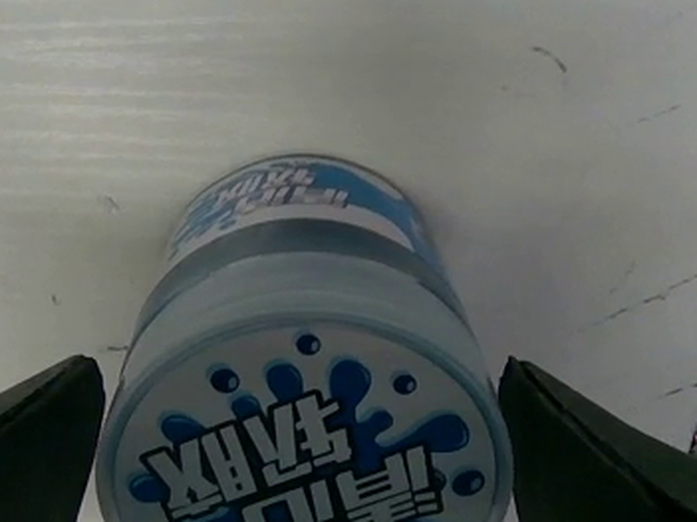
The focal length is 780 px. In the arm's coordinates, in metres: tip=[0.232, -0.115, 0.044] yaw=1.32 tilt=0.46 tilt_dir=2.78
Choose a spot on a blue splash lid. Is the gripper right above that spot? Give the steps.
Blue splash lid: pixel (302, 489)
Spot straight below the gripper: (299, 377)
Offset right in the image ≈ 0.000 m
Offset up in the image ≈ -0.001 m
Image right, in the arm's axes = (cos(yaw), sin(yaw)) = (cos(1.32), sin(1.32)) = (0.248, 0.969)
Image up, in the arm's axes = (-sin(yaw), cos(yaw)) = (-0.969, 0.248)
Move = offset right × image right + offset up × image up = 0.000 × (0.248, 0.969) + (-0.001) × (-0.969, 0.248) = (0.001, 0.000) m
Target = tip + move = (0.232, -0.115) + (0.001, 0.000) = (0.233, -0.115) m
Distance to move = √(0.001² + 0.000²) = 0.001 m
Lined up (within 0.02 m)? 0.001 < 0.02, so yes
